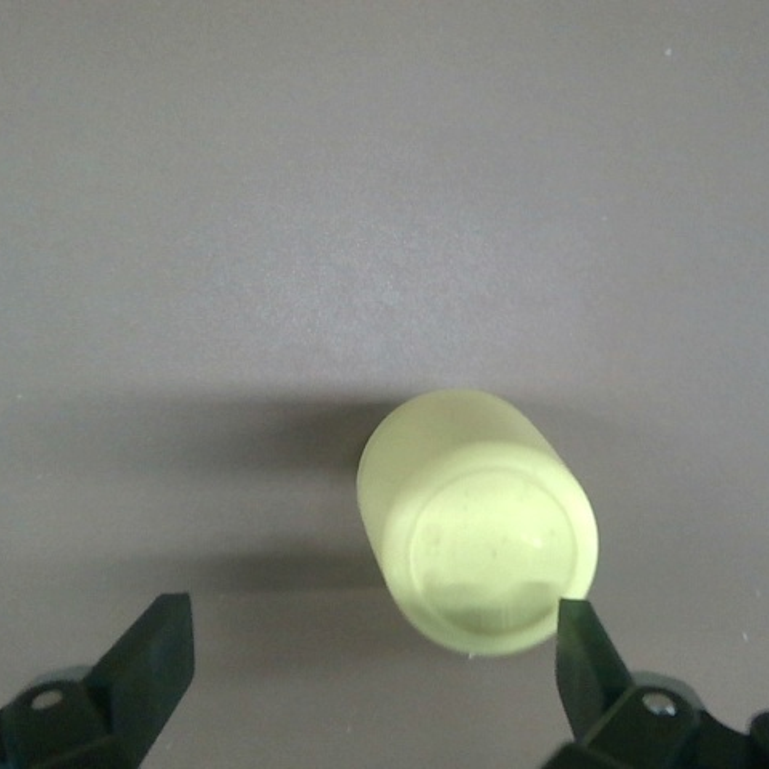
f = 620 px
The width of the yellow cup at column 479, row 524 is 55 mm.
